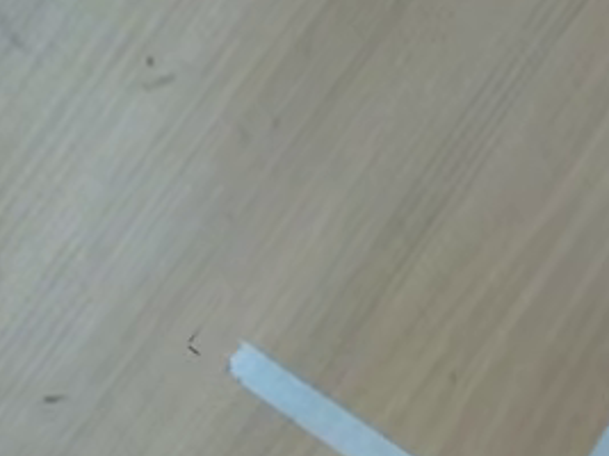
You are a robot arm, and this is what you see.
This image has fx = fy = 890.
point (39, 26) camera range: 0.332 m
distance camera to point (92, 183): 0.313 m
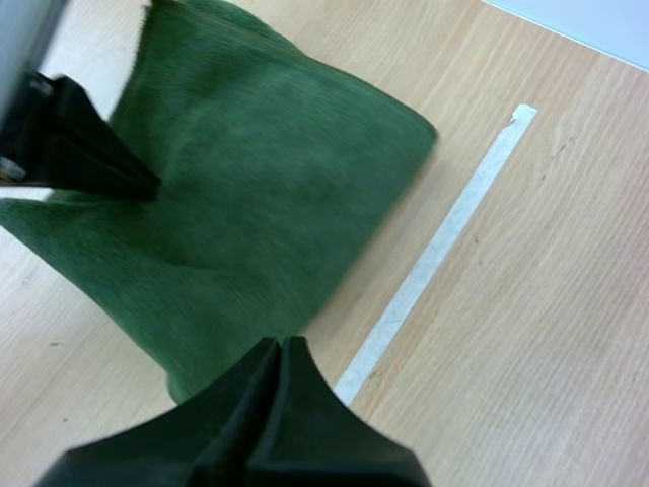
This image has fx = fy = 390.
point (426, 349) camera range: 0.218 m
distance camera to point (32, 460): 0.224 m
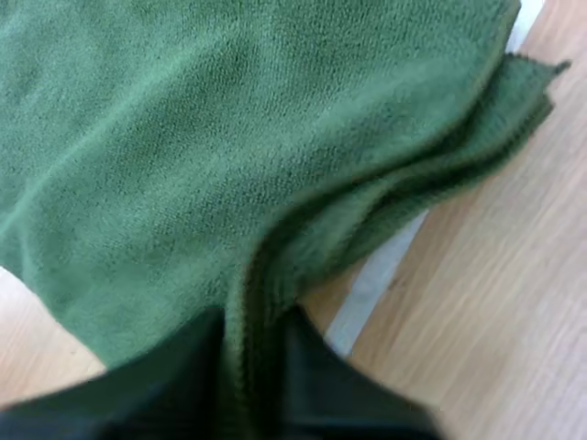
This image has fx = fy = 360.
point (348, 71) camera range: 0.142 m
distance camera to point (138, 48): 0.178 m
